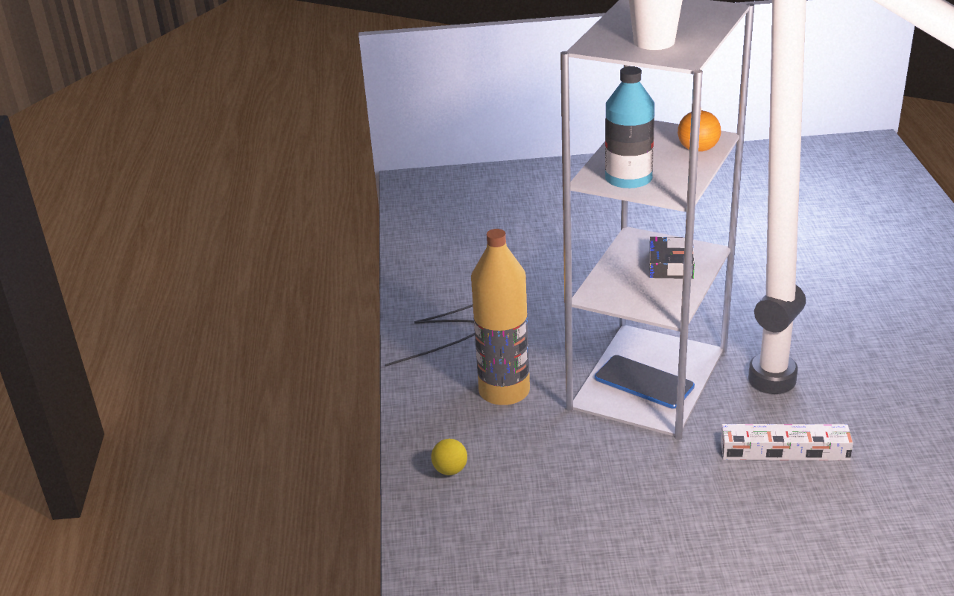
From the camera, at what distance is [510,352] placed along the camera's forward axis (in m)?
1.939

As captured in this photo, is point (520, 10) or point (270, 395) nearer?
point (270, 395)

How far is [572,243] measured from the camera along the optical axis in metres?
2.412

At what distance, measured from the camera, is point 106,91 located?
5.166 metres

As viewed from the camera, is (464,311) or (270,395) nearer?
(464,311)

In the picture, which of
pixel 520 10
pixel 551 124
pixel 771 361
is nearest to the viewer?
pixel 771 361

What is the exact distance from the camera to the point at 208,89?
5126 millimetres

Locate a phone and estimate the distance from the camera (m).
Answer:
[642,381], 2.009 m

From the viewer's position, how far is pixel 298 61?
5.324 m

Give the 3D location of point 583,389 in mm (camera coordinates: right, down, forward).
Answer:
(180, 155, 2013)

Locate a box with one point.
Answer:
(786, 442)

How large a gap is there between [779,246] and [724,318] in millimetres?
237

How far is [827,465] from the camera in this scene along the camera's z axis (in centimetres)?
183.4

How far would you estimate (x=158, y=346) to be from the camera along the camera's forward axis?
11.700 ft

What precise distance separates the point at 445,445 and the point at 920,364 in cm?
83.6

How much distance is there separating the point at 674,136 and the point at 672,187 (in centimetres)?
16.2

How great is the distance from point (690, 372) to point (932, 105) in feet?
10.067

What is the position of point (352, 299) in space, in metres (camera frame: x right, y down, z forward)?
(-0.391, 0.006, 3.718)

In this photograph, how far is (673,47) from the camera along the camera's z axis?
1.621 m
